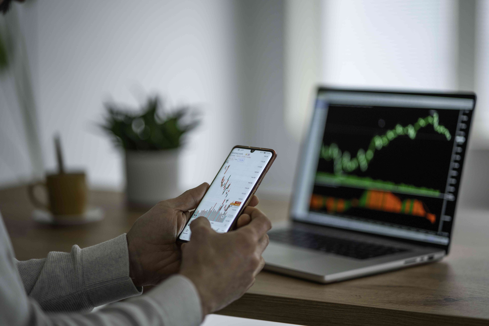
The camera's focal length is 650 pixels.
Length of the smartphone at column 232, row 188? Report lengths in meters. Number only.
0.167
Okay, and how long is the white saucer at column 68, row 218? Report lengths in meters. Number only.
0.136
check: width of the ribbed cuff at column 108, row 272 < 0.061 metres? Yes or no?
No
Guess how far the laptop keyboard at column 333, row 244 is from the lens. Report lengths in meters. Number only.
1.036
